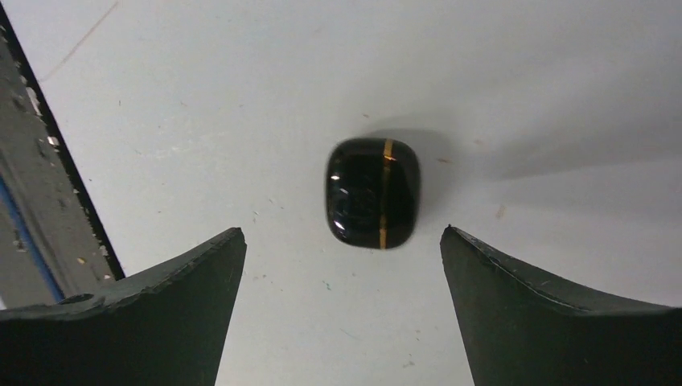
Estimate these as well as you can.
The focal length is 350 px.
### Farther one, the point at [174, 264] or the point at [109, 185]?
The point at [109, 185] is the farther one.

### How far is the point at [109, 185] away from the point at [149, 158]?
Close to 3.8 centimeters.

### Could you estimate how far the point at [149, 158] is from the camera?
The camera is 20.0 centimeters from the point at [149, 158].

